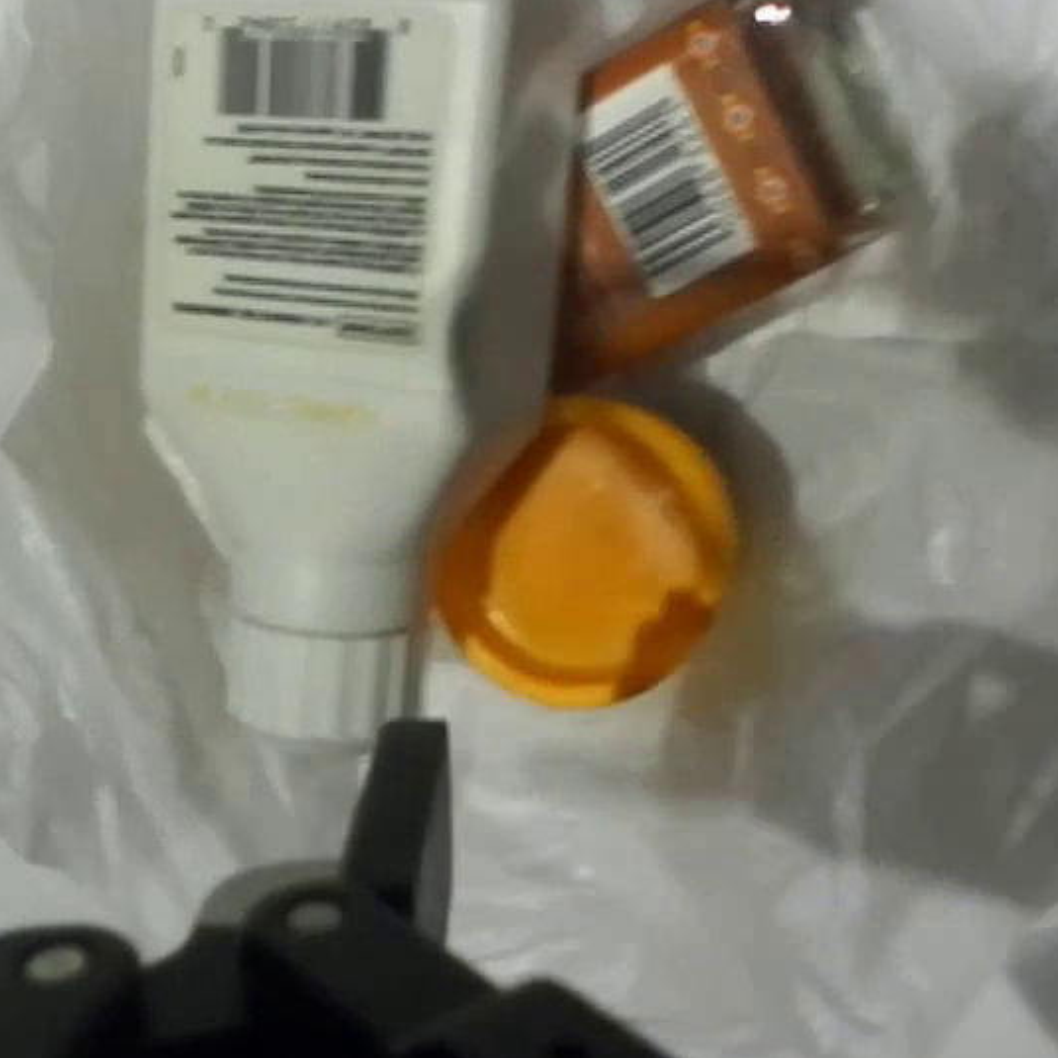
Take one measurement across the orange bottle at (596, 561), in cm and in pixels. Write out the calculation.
Actual size: about 6.0 cm
Edges: (500, 687), (692, 438)
Apparent size = sqrt((692 - 500)^2 + (687 - 438)^2) = 314 px
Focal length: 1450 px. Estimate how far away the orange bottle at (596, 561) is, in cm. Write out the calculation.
Distance from the camera = focal length * actual size / apparent size = 1450 * 6.0 / 314 = 27.7 cm
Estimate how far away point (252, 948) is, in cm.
11.1
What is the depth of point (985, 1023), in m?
0.318
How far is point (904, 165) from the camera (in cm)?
24.8
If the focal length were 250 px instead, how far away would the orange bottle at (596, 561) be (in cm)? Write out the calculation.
Distance from the camera = focal length * actual size / apparent size = 250 * 6.0 / 314 = 4.8 cm
